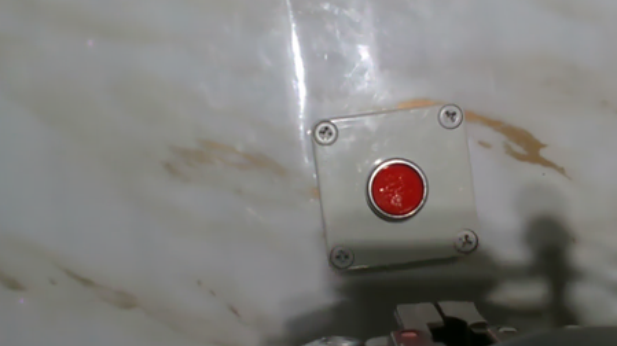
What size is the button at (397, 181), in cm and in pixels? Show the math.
True size ≈ 2.7 cm
Endpoints: (397, 161), (397, 218)
Apparent size = 218 − 161 = 57 px
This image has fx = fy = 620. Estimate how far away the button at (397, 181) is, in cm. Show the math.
Depth = focal length × true size / apparent size = 620 × 2.7 / 57 = 29.4 cm
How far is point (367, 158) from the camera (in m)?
0.29
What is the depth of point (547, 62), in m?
0.38
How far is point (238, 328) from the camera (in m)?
0.38
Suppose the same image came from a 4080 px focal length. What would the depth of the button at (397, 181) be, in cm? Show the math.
Depth = focal length × true size / apparent size = 4080 × 2.7 / 57 = 193.3 cm
